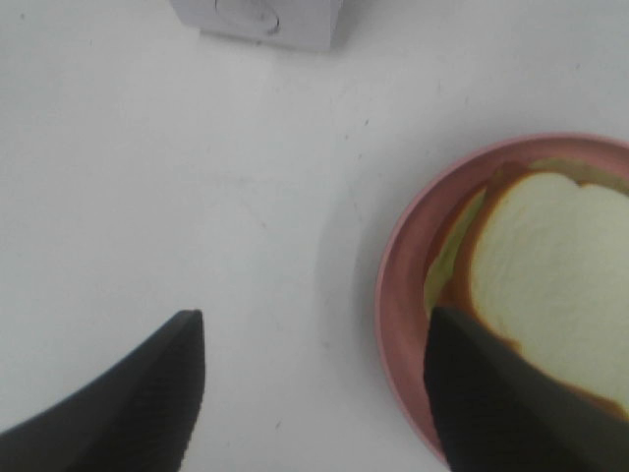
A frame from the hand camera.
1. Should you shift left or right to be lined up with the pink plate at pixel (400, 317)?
right
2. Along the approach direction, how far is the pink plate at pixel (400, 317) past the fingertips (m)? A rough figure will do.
0.14 m
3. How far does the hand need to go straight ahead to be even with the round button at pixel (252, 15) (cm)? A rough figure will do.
19 cm
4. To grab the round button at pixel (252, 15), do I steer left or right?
left
